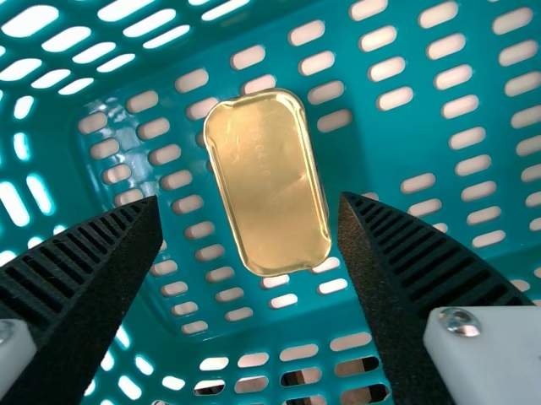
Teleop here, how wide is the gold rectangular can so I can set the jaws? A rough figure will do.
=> 2 in.
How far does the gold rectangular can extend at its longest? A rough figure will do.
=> 4 in.
